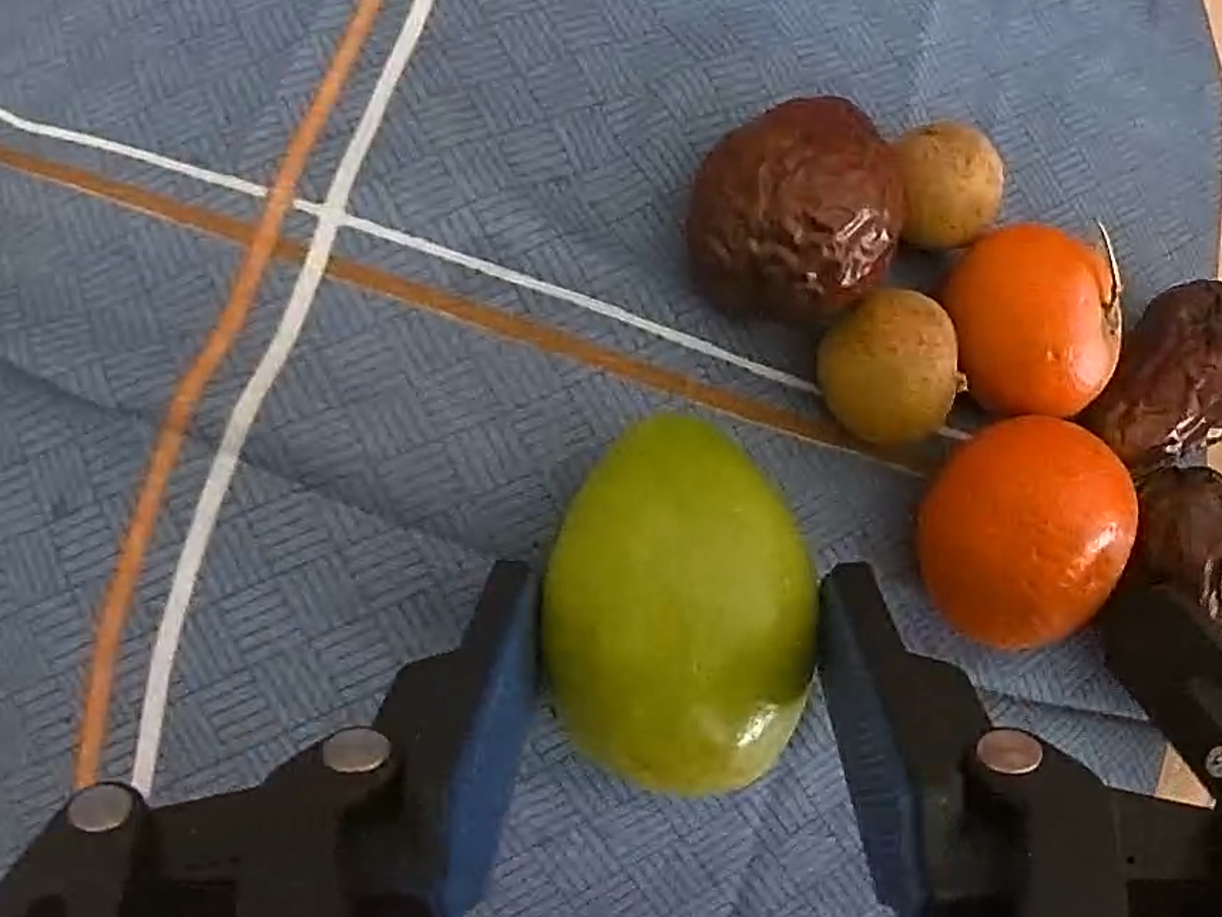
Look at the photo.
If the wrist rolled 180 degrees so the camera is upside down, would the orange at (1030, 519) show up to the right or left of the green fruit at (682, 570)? Left
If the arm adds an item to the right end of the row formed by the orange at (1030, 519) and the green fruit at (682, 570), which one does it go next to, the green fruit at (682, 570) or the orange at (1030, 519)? The orange
